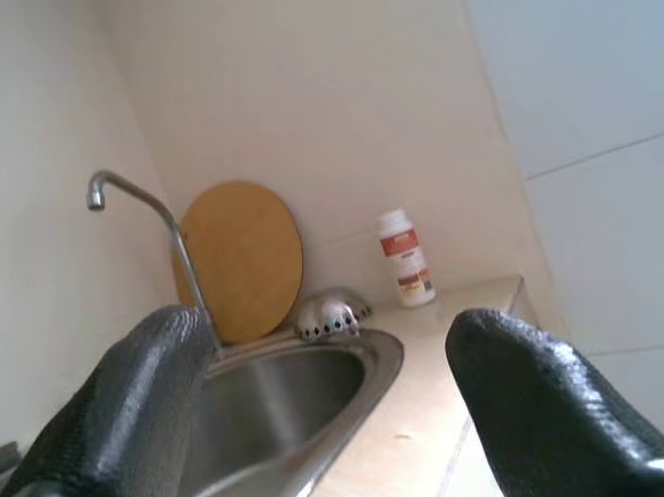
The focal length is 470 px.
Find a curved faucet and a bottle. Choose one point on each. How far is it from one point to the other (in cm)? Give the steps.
Curved faucet: at (103, 177), depth ≈ 66.1 cm
Bottle: at (396, 234), depth ≈ 63.3 cm
Offset in the image plane ≈ 41.6 cm
Depth offset = 66.1 − 63.3 = 2.8 cm
Total distance = √(offset in the image plane² + depth offset²) = √(41.6² + 2.8²) = 41.7 cm
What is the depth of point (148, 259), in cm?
85.6
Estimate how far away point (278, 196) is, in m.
0.81
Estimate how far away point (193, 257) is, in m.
0.88
